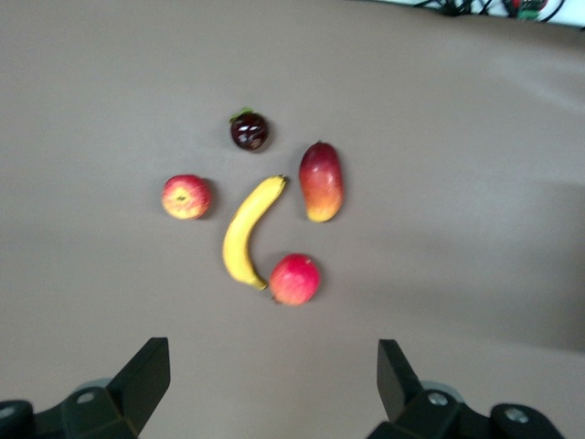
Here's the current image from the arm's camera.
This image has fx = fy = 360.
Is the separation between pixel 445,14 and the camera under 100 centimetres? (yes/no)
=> Yes
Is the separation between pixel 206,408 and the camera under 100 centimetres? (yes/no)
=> Yes
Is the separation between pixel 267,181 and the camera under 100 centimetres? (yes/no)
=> Yes
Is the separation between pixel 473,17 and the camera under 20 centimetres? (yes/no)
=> No
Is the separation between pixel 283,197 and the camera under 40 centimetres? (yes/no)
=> No
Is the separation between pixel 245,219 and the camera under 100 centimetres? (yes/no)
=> Yes
